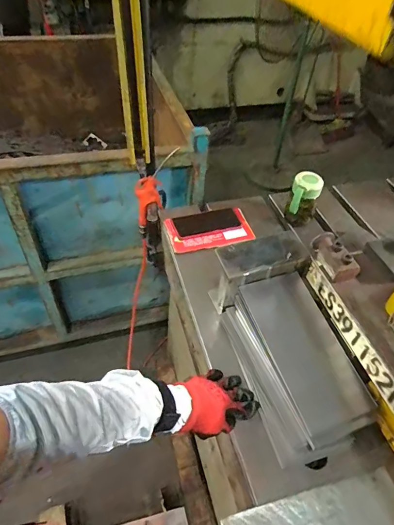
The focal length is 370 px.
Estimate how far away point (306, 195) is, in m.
0.85
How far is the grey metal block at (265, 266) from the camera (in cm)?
70.4
